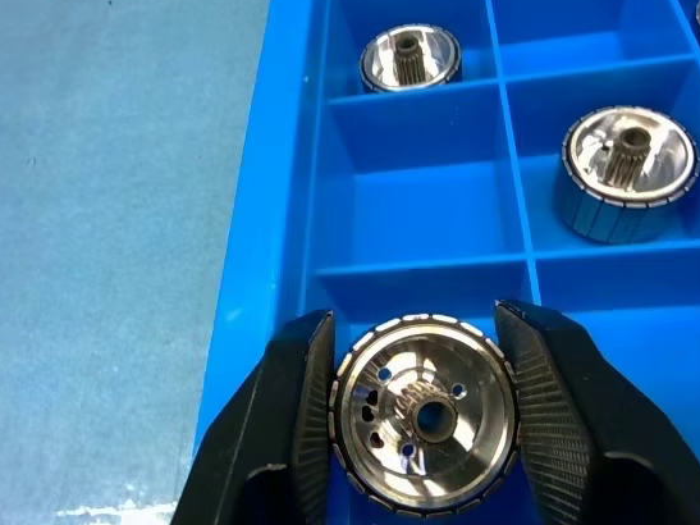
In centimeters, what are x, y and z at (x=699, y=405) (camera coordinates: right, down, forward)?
(9.0, 3.7, 12.6)

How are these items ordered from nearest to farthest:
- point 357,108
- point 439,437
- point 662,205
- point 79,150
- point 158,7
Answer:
point 439,437 → point 662,205 → point 357,108 → point 79,150 → point 158,7

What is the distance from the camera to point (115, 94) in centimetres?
24.4

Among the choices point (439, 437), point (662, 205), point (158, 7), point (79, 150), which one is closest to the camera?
point (439, 437)

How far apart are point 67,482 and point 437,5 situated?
0.655 feet

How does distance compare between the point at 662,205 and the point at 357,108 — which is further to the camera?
the point at 357,108

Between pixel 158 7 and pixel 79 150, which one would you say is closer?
pixel 79 150

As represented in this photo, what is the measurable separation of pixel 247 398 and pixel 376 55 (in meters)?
0.14

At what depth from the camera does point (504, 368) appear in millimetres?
102

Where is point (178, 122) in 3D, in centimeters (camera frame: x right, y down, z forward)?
(-7.6, -6.3, 22.6)

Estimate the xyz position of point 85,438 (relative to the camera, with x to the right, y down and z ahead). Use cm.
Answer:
(-8.5, 5.7, 16.5)

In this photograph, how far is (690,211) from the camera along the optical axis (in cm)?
14.2

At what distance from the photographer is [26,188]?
0.23 m

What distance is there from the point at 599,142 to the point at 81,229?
0.19 meters

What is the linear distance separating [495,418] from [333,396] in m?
0.03

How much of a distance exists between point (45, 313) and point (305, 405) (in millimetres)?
157

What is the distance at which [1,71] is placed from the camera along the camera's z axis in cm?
27.0

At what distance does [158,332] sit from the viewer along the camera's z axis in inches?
7.02

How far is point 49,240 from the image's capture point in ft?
0.69

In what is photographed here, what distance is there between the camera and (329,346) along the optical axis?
11.3 centimetres

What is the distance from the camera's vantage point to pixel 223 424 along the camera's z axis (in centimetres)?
7.2

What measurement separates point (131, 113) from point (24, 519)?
6.57 inches

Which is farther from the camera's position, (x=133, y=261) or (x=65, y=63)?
(x=65, y=63)
